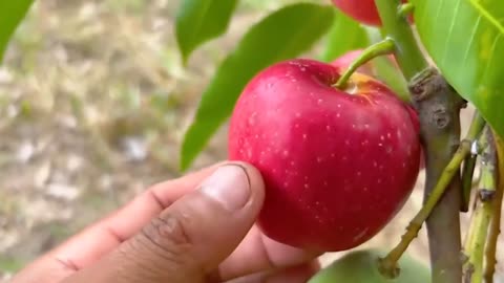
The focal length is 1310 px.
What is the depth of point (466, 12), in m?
0.353
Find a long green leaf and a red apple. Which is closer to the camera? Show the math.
Long green leaf: pixel (250, 62), depth ≈ 51.4 cm
Red apple: pixel (324, 153), depth ≈ 38.2 cm
Depths: 38.2 < 51.4
Answer: red apple
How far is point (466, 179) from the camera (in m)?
0.391
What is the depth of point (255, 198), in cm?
39.8
